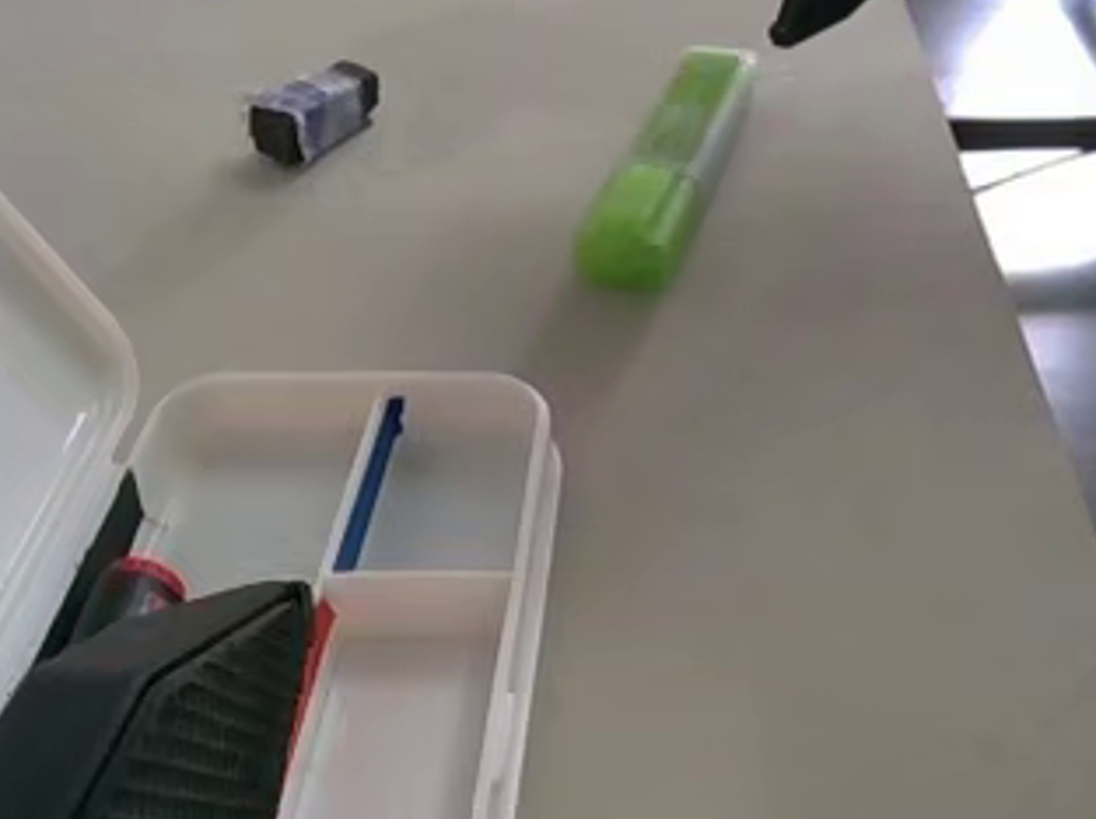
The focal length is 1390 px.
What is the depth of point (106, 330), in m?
0.289
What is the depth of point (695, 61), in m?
0.409
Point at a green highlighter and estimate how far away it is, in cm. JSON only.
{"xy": [639, 229], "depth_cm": 34.2}
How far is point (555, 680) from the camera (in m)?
0.259
